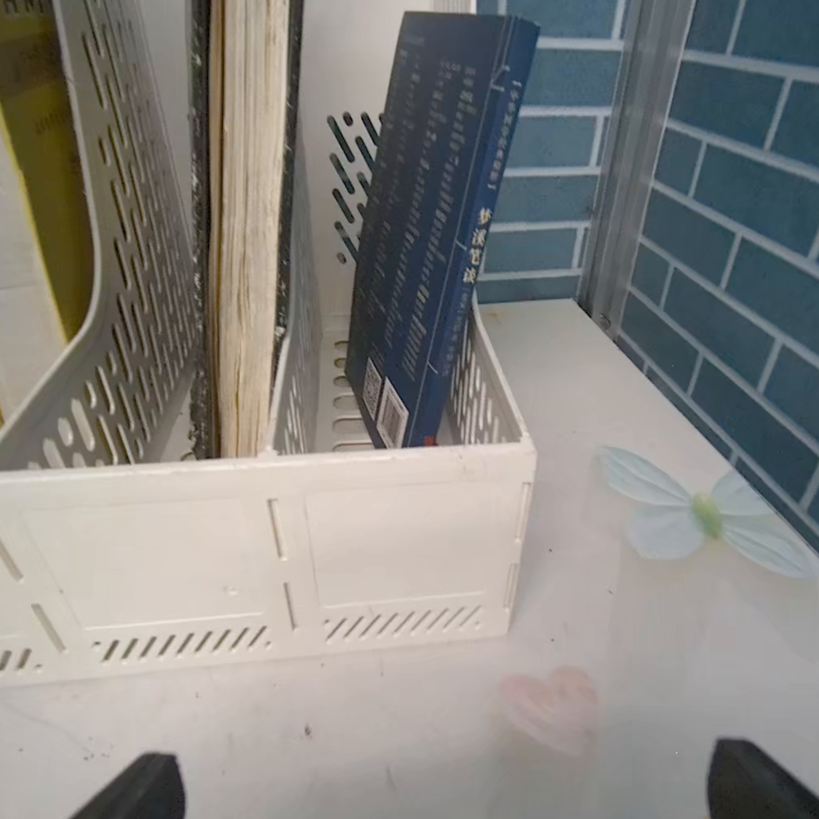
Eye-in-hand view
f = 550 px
In the wrist view, the vertical jog that puts the tool tip in line with the blue book at <429, 226> is 6.2 cm up.
The left/right gap between the gripper fingers and the blue book at <429, 226> measures 0.1 cm to the left.
In this image, the depth of the blue book at <429, 226> is roughly 23.8 cm.
